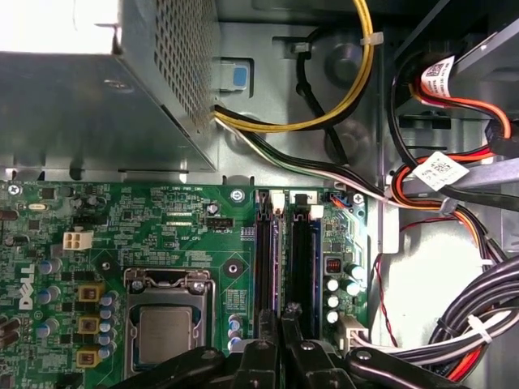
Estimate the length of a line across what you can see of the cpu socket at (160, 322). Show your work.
Physical size ≈ 5.1 cm
Opposite edges: (126, 322), (215, 322)
Size in pixels = 215 - 126 = 89 px
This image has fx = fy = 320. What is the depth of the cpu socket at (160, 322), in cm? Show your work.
Depth = focal length × physical size / size in pixels = 320 × 5.1 / 89 = 18.3 cm
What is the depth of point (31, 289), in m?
0.187
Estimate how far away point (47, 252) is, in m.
0.189
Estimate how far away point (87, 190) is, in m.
0.191
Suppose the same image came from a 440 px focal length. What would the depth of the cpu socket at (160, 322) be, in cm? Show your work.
Depth = focal length × physical size / size in pixels = 440 × 5.1 / 89 = 25.2 cm
